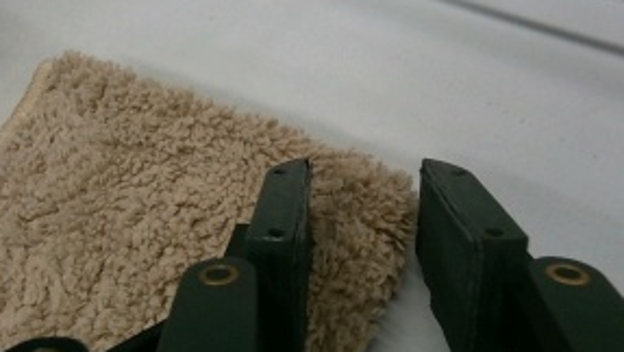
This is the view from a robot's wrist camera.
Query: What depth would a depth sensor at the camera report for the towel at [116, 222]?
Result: 11.1 cm.
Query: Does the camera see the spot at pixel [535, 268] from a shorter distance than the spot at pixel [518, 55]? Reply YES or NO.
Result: YES.
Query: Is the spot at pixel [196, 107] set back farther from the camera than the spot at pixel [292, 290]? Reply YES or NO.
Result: YES.
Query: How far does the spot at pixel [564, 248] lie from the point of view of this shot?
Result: 10.7 cm.
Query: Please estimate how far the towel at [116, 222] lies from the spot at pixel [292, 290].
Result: 5.8 cm.
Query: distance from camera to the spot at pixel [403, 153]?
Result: 12.8 cm.
